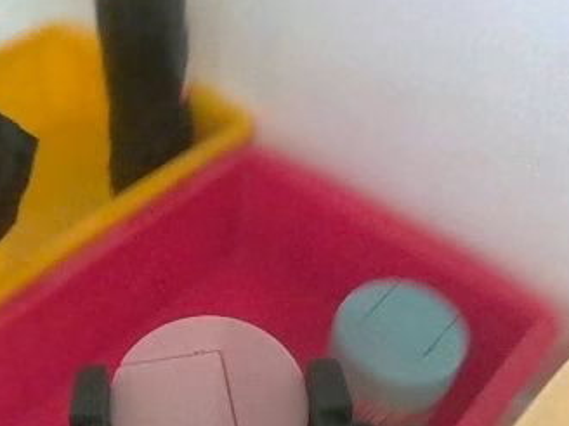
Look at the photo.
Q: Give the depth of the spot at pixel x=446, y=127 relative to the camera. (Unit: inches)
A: Approx. 12.8 in.
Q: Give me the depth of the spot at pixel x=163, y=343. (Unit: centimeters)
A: Approx. 17.1 cm.
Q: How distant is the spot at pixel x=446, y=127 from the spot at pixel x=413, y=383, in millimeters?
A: Approx. 127 mm.
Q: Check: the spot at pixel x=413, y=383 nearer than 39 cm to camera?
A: Yes.
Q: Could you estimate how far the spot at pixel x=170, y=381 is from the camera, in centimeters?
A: Approx. 16.6 cm.
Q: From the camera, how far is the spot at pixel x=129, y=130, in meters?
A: Approx. 0.358 m.
